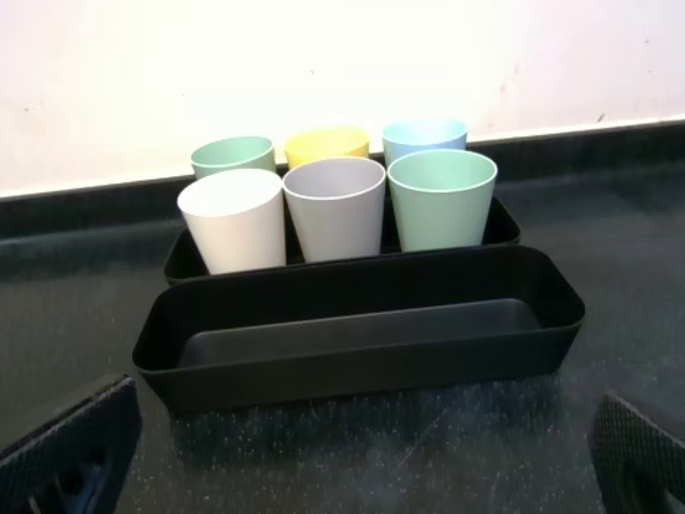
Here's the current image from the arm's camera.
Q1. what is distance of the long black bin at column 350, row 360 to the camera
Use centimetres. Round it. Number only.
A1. 28

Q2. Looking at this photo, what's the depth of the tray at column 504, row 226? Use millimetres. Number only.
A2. 385

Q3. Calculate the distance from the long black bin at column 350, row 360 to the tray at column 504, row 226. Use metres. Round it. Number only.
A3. 0.19

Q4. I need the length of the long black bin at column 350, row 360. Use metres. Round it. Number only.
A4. 0.28

